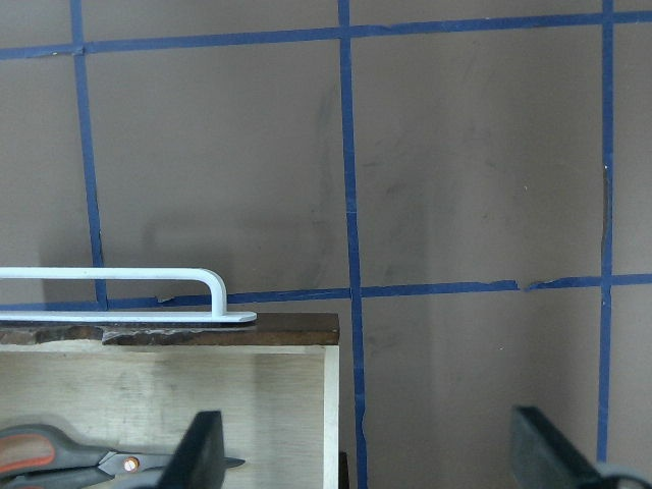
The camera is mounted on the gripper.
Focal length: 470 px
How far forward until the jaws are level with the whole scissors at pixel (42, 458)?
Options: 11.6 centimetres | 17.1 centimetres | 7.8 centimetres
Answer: 17.1 centimetres
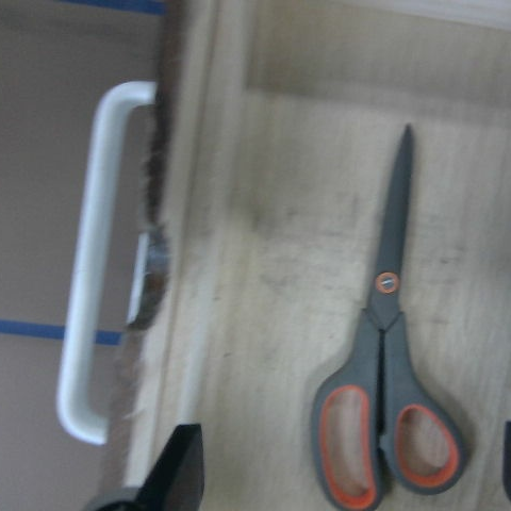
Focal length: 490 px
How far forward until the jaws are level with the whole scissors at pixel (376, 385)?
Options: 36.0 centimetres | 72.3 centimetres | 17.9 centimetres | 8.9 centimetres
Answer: 8.9 centimetres
